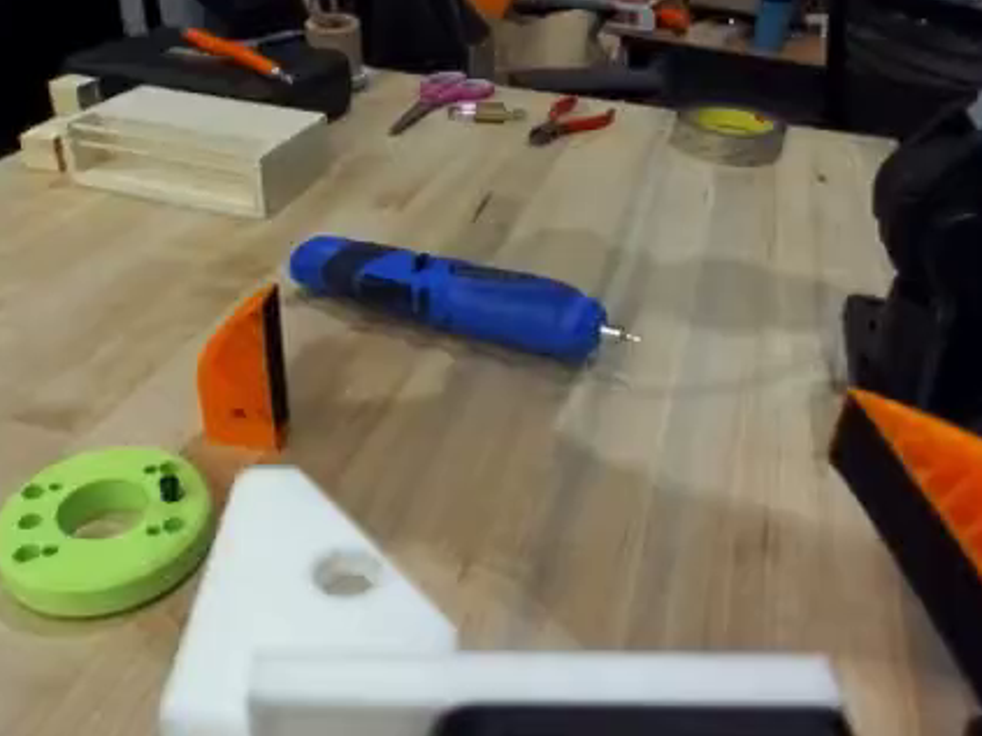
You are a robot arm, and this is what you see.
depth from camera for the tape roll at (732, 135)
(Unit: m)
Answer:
0.789 m or so.
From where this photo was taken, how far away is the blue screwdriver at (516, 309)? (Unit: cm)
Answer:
Estimated at 48.7 cm.
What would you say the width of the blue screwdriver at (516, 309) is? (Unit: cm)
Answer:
About 4.2 cm across.
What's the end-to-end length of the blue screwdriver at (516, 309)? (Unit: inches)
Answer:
It's about 8.9 in long.
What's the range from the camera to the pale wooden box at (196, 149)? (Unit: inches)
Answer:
Roughly 25.9 in.
